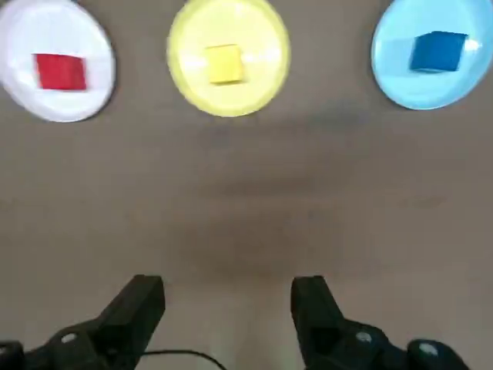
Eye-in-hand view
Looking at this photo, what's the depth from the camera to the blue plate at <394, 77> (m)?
0.480 m
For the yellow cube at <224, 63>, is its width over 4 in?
Nope
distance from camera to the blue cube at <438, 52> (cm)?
43.1 cm
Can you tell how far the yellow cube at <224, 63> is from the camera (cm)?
43.0 cm
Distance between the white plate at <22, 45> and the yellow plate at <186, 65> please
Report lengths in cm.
25.7 cm
